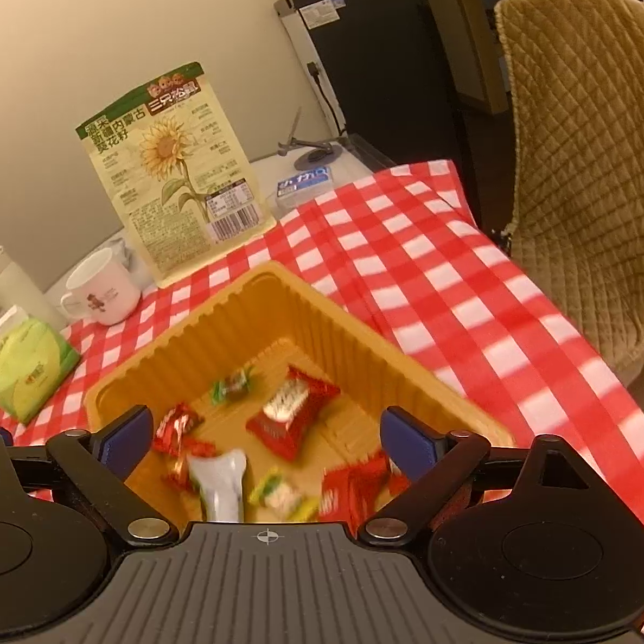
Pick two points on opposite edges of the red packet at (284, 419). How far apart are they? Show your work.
Physical size ≈ 6.3 cm
Edge pixels: (266, 446), (313, 377)
Size in pixels = √((313 - 266)² + (446 - 377)²) = 83 px
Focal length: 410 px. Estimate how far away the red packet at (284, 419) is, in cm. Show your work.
Depth = focal length · physical size / size in pixels = 410 · 6.3 / 83 = 31.1 cm
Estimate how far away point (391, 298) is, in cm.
36.3
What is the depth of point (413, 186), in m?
0.483
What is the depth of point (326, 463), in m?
0.276
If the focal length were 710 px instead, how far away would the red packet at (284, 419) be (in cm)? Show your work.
Depth = focal length · physical size / size in pixels = 710 · 6.3 / 83 = 53.9 cm
